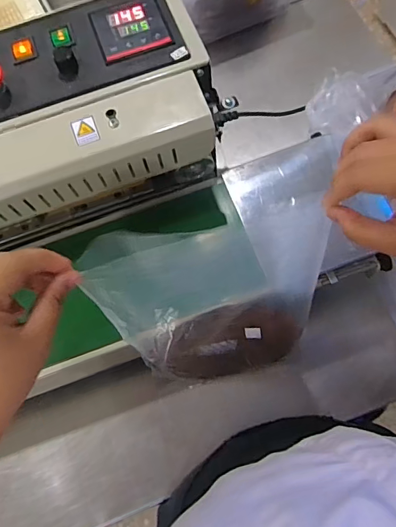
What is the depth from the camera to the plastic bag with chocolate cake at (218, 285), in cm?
42.2
